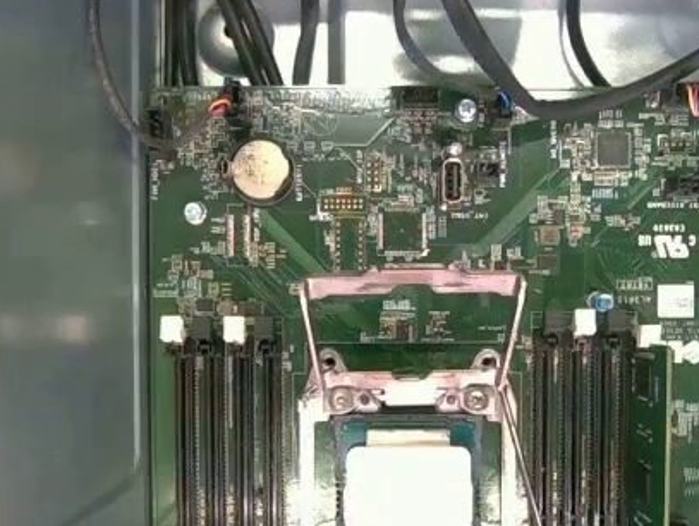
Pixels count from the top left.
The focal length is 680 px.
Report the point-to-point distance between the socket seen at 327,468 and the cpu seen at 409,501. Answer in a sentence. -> The estimated distance from the cpu seen at 409,501 to the socket seen at 327,468 is 3.1 centimetres.
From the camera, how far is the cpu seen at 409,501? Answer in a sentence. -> The cpu seen at 409,501 sits 22.7 centimetres from the camera.
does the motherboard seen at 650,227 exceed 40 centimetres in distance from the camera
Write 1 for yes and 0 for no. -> 0
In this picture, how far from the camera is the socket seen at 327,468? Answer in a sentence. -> From the viewpoint of this photo, the socket seen at 327,468 is 23.5 centimetres away.
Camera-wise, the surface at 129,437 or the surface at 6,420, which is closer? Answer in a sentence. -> Of the surface at 129,437 and the surface at 6,420, the lower depth value goes to the surface at 6,420.
